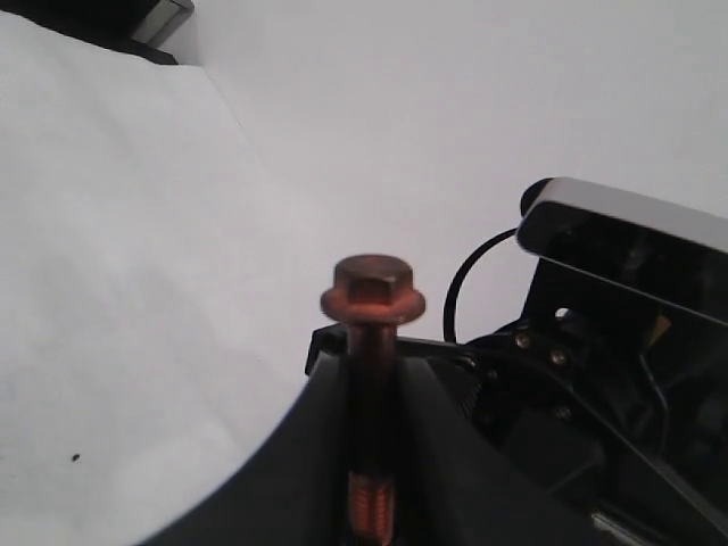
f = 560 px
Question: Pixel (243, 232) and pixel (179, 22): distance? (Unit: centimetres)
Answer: 37.1 cm

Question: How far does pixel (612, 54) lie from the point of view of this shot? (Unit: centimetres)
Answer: 62.8 cm

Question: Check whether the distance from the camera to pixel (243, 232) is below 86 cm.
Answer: yes

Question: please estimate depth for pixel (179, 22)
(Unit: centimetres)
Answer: 79.4 cm

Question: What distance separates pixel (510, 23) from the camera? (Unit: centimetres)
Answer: 65.7 cm

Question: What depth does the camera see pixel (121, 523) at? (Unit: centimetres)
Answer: 30.7 cm

